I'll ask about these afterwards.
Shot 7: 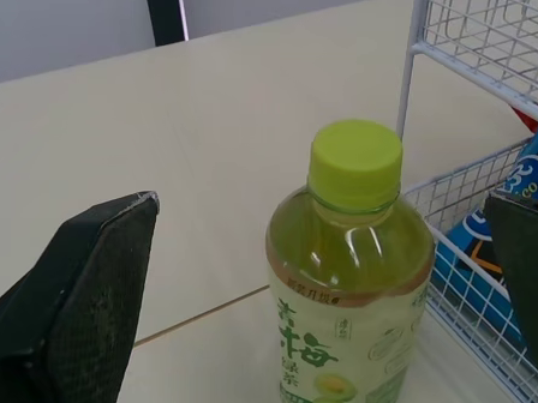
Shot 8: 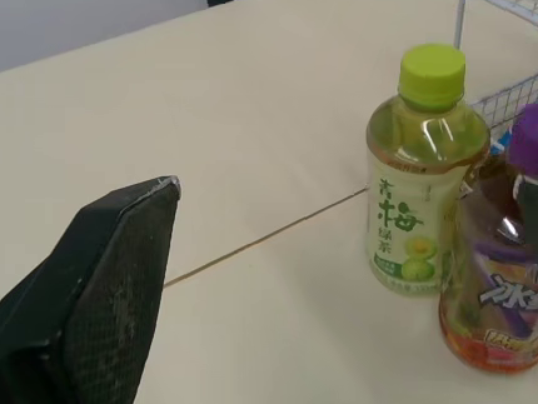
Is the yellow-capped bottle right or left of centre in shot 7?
right
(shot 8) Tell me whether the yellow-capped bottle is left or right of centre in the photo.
right
